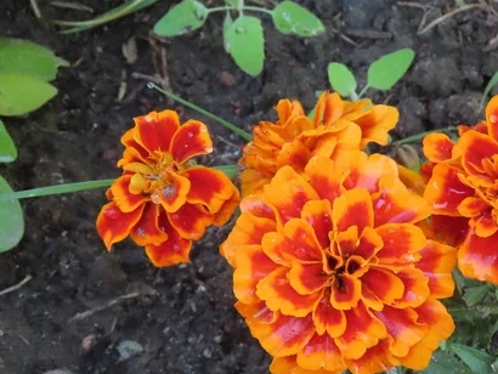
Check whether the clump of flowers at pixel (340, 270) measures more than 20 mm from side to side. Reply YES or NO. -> YES.
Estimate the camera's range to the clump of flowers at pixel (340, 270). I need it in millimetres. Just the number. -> 242
